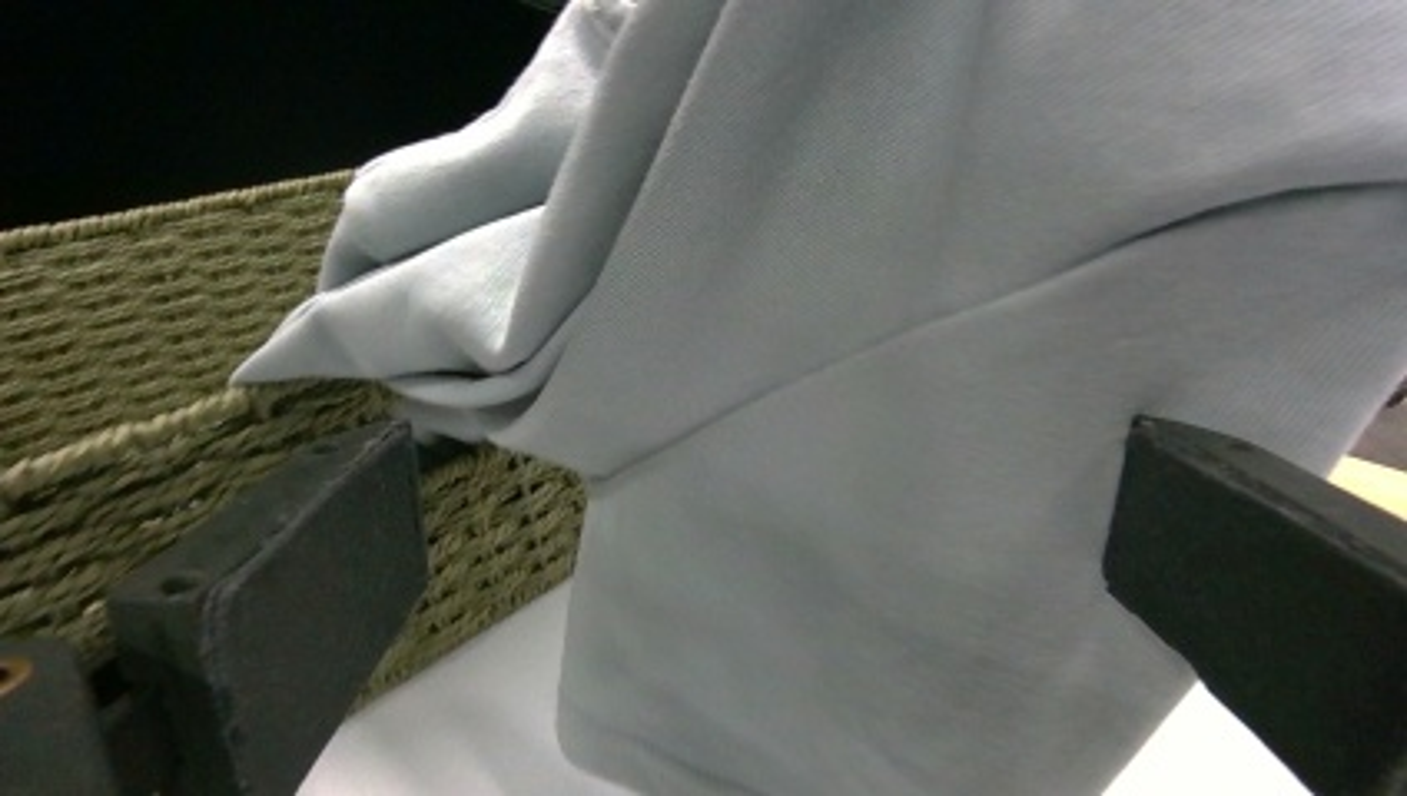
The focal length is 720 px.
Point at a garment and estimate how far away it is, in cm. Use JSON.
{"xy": [934, 233], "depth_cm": 11.1}
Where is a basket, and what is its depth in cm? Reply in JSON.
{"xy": [147, 290], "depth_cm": 36.4}
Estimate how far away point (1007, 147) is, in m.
0.103
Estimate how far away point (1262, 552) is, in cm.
7.1
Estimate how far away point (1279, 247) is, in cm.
8.1
